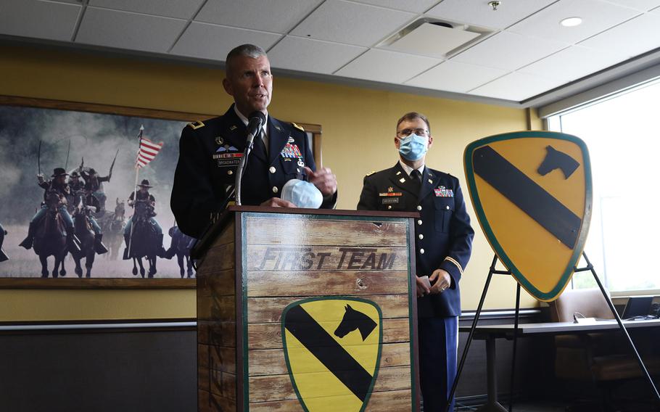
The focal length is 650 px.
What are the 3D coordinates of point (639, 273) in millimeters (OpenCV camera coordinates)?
(2520, 546, 5305)

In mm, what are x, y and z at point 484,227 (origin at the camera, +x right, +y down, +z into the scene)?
(538, 74, 2264)

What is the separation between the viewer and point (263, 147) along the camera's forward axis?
2.07 m

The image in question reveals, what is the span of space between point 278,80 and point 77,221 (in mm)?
1902

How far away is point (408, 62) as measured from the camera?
4969 mm

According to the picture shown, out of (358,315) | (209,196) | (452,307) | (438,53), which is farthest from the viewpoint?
(438,53)

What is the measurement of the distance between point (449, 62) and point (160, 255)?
2597 millimetres

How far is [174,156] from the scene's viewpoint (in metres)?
4.80

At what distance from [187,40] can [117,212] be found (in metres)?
1.29

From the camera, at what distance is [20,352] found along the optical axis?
4270 millimetres

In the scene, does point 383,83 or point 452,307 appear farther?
point 383,83

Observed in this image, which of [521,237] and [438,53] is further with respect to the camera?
[438,53]

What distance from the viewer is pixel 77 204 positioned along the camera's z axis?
14.7ft

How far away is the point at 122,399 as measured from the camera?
4.45 metres

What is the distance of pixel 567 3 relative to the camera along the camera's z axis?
4.02 m

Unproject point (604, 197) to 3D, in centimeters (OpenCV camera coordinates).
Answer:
(239, -7, 568)

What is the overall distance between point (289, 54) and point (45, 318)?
249cm

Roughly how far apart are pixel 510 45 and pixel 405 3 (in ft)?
3.55

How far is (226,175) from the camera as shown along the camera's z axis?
2.01 m

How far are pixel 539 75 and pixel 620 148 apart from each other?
978mm

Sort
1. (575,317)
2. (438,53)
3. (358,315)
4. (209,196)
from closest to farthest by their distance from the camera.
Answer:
(358,315)
(209,196)
(575,317)
(438,53)

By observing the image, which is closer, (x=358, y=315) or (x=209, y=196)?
(x=358, y=315)

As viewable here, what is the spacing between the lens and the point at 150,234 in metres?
4.66
